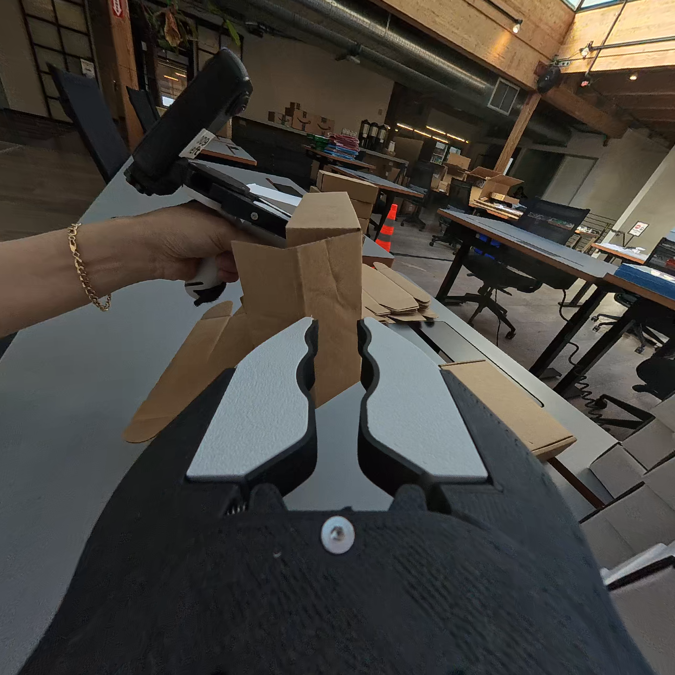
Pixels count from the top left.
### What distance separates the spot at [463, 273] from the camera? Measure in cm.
Around 364.1 centimeters.

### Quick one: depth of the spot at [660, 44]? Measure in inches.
Looks like 165.8 inches.

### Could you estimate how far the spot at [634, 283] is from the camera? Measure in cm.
Roughly 121.5 centimeters.

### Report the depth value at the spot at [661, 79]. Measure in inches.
Looks like 179.8 inches.

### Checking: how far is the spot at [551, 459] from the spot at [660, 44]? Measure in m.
Estimated: 7.446 meters.

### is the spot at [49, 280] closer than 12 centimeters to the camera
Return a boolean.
False

